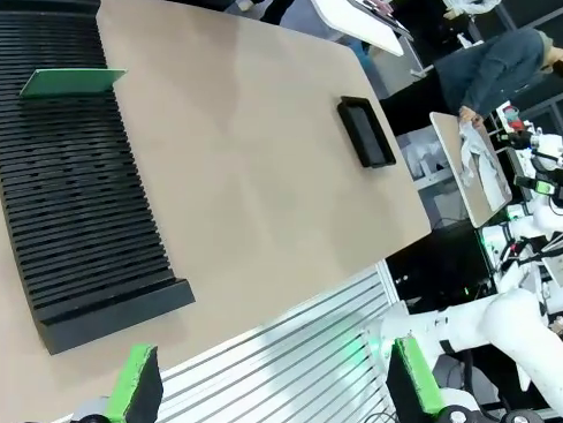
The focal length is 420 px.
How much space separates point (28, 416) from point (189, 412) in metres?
0.324

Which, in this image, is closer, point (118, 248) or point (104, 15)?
point (118, 248)

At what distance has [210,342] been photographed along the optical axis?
1.720 ft

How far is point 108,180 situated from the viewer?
1.565 feet

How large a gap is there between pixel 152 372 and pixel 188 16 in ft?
2.450

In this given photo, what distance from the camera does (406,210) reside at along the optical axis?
3.475ft

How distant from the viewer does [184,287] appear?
18.42 inches

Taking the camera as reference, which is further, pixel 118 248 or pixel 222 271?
pixel 222 271

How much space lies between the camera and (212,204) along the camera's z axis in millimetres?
611

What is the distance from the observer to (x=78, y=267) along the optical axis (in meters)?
0.415

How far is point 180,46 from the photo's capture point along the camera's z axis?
682mm

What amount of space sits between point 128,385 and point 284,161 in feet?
2.213

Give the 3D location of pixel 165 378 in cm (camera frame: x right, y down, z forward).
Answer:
(-18.3, 26.1, 60.2)

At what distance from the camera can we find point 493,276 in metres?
1.886

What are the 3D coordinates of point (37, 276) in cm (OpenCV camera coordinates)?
(-25.2, 6.4, 37.8)

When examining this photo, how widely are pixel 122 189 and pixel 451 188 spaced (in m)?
1.944

